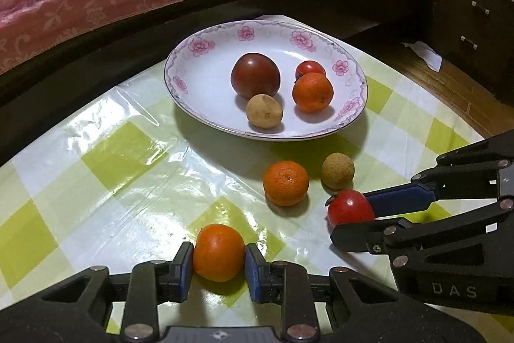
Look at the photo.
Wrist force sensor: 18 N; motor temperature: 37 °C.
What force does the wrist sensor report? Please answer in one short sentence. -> The wrist sensor reports a force of 18 N.
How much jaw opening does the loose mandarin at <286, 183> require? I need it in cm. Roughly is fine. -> 3 cm
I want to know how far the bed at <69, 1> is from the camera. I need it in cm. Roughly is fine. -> 18 cm
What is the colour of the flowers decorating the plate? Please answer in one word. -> Pink
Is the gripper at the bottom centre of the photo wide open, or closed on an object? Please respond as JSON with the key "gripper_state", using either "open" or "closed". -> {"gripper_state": "closed"}
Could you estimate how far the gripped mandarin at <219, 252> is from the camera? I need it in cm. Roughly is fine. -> 14 cm
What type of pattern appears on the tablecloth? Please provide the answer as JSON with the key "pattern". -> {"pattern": "checked"}
